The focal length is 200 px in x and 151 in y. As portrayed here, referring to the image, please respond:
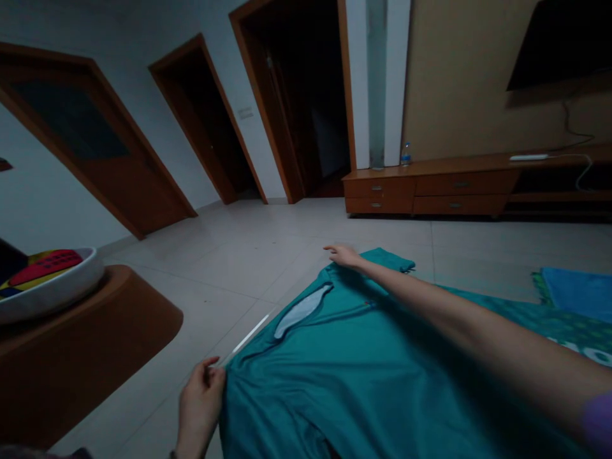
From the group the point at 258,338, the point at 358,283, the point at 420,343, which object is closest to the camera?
the point at 420,343

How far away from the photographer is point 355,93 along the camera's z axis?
1524mm

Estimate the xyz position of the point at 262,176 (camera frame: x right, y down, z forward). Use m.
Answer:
(-0.549, -0.876, 2.509)

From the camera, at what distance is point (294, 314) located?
448 millimetres

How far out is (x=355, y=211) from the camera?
1796 millimetres

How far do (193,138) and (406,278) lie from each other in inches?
131.07

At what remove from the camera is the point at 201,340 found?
2.864 feet

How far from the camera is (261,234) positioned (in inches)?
76.02

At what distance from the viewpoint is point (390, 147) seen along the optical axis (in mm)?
1687

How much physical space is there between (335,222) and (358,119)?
1092 mm

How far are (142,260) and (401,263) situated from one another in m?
2.220

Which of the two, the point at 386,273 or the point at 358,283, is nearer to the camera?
the point at 386,273

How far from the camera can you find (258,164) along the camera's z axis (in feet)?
7.852

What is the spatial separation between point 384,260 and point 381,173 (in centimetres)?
145.4

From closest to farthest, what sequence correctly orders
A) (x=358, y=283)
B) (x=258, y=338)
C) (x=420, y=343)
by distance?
(x=420, y=343)
(x=258, y=338)
(x=358, y=283)

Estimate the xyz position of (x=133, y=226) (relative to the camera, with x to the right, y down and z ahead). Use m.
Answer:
(-1.978, -0.037, 2.200)

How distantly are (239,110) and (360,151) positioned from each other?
1.386 metres

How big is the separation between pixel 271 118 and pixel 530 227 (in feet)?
7.963

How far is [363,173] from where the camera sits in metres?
1.932

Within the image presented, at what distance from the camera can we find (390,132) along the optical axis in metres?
1.624

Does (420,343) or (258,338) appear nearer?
(420,343)

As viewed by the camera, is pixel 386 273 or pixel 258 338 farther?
pixel 258 338

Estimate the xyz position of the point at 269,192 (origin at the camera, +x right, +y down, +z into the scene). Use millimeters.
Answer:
(-487, -642, 2653)
